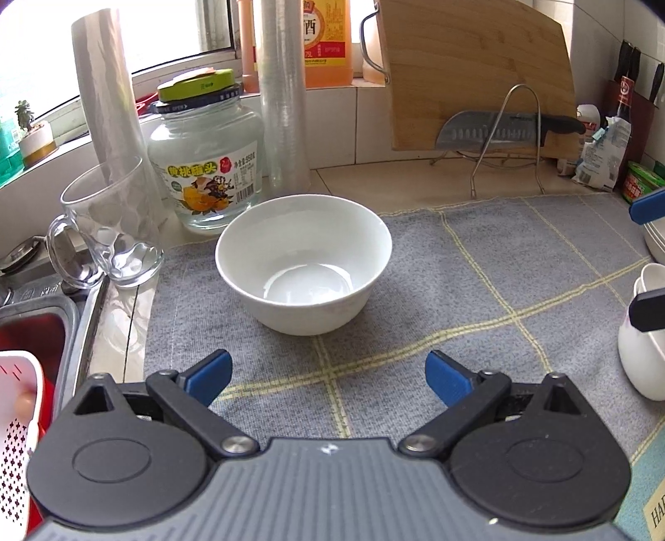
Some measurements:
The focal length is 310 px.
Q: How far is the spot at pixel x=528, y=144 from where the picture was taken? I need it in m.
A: About 0.317 m.
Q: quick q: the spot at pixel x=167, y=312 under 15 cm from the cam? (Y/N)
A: N
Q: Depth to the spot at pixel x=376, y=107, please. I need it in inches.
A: Roughly 13.6 in from the viewpoint.
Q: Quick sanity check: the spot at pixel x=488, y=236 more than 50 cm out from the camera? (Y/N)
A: N
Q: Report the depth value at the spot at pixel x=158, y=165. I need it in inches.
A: I'd say 9.0 in.
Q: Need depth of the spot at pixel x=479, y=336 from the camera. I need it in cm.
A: Roughly 19.1 cm.
